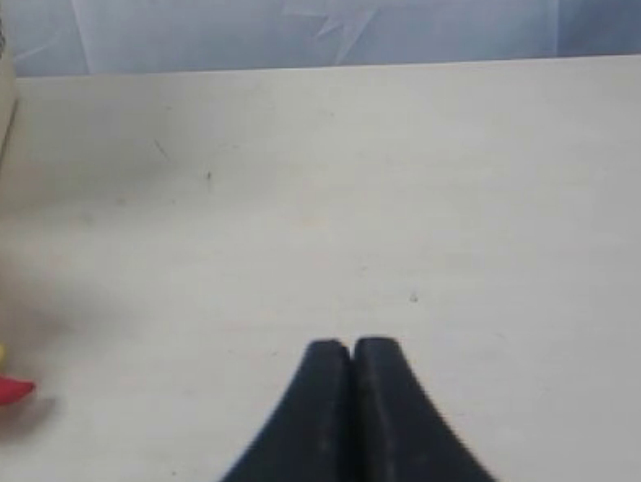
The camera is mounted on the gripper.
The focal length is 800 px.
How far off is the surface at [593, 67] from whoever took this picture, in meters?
Around 0.638 m.
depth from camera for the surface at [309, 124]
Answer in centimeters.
Its depth is about 58.1 cm.
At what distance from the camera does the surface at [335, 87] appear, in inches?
Maybe 24.9 in.
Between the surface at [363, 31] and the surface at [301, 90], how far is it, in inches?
I get 6.9 in.
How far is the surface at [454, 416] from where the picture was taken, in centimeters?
Depth: 35.6 cm.
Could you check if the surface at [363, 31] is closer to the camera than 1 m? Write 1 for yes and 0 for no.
1
